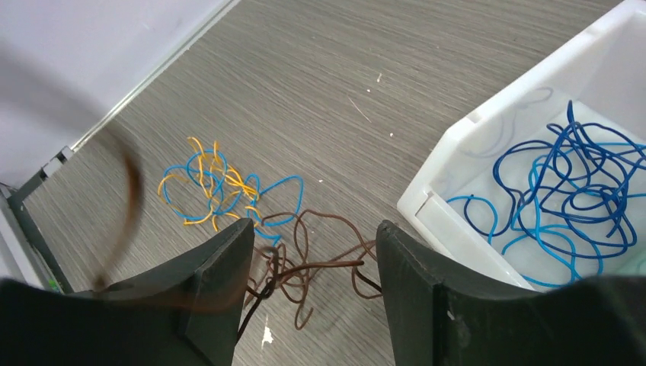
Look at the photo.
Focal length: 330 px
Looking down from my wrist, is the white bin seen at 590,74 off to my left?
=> nope
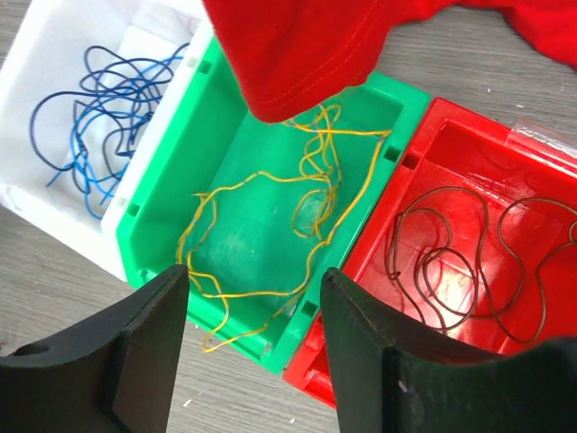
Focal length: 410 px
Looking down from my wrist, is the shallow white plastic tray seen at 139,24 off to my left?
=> yep
